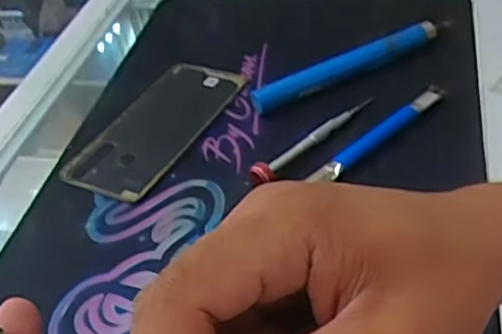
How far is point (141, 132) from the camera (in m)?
0.483
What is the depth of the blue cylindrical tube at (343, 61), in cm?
50.8
